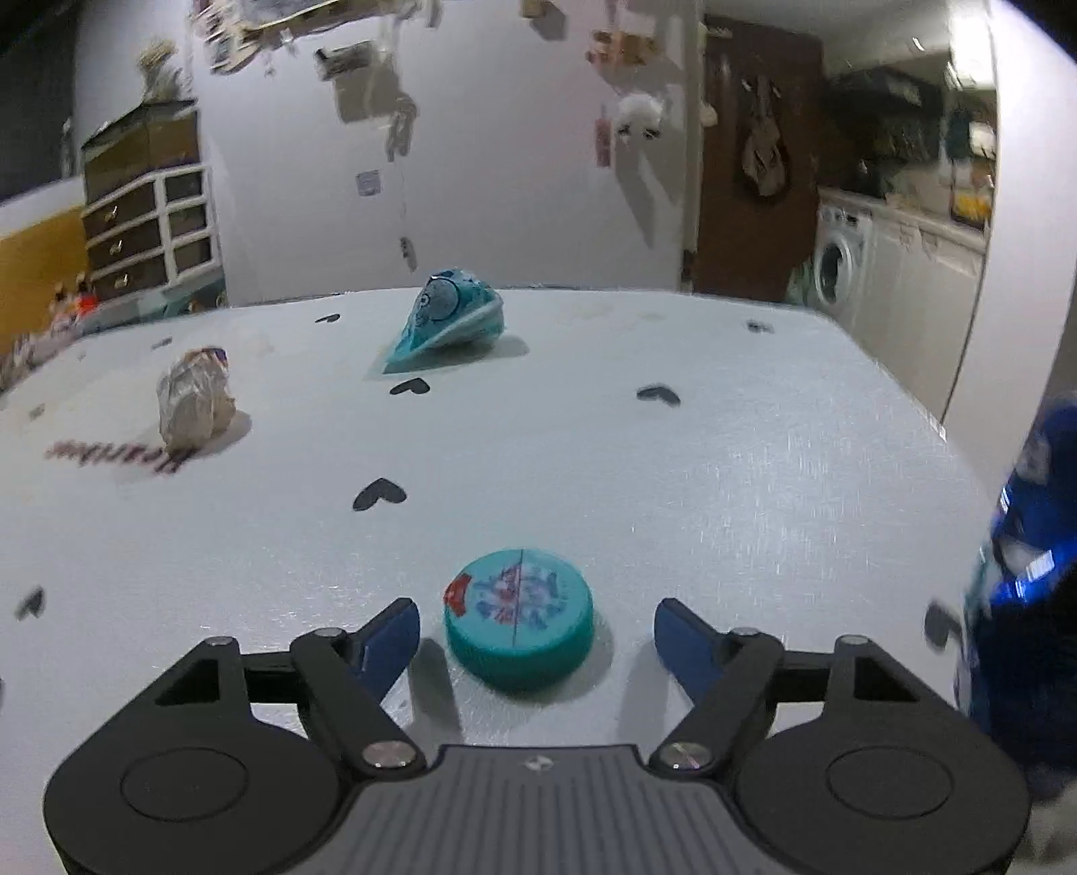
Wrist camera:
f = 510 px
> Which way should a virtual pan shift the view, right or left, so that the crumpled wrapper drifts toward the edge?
Right.
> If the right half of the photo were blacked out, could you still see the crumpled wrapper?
Yes.
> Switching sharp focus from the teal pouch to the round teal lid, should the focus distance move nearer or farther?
Nearer.
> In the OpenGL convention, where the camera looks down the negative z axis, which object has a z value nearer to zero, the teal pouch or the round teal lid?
The round teal lid.
